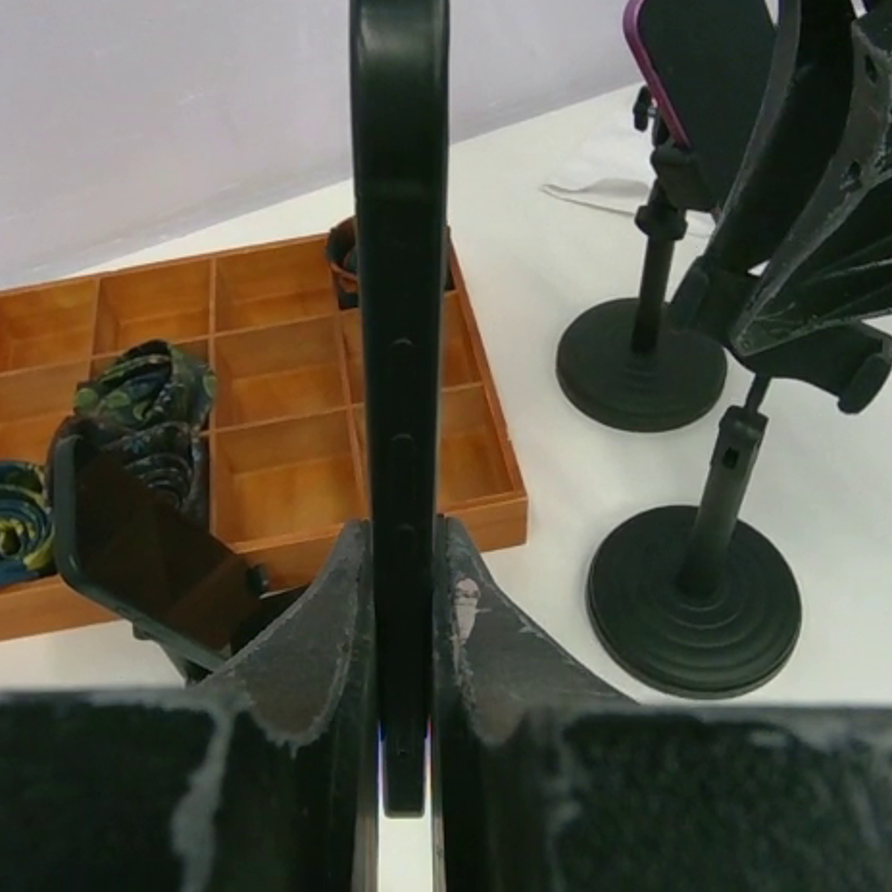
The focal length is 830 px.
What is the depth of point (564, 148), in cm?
73.0
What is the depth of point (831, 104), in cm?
26.1
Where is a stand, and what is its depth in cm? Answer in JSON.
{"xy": [691, 583], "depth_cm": 43.5}
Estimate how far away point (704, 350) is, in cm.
54.8
